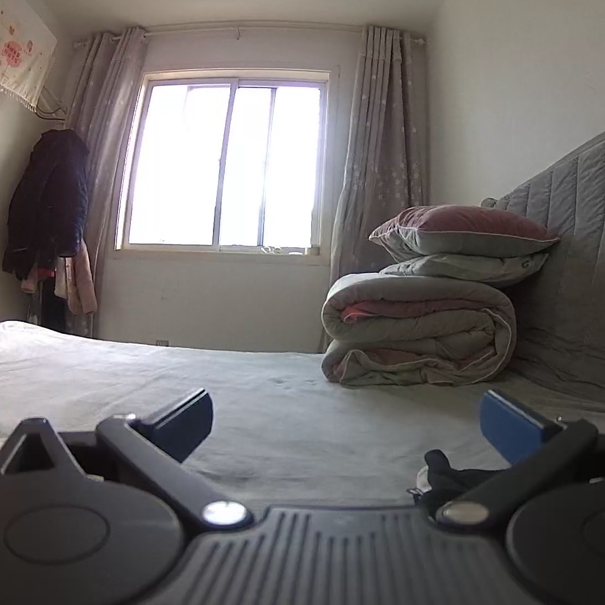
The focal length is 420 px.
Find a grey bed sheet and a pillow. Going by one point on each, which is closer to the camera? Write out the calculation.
Grey bed sheet: pixel (293, 436), depth ≈ 58.4 cm
Pillow: pixel (444, 228), depth ≈ 101.2 cm
Compare the depths: 58.4 < 101.2
Closer to the camera: grey bed sheet
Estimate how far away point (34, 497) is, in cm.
5.1
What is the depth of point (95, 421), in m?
0.54
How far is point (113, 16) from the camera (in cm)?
217.1
